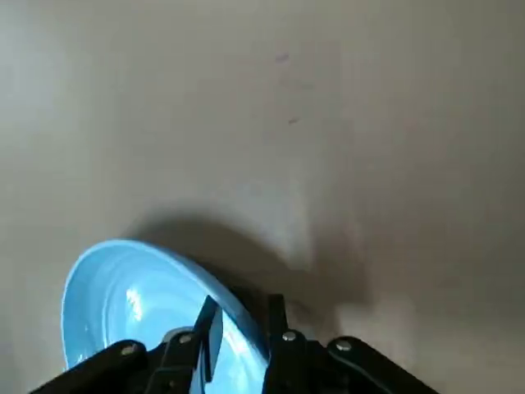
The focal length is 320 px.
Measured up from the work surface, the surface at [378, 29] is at 0.0 cm.
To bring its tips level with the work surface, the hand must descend 1.9 cm.
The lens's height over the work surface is 14.0 cm.
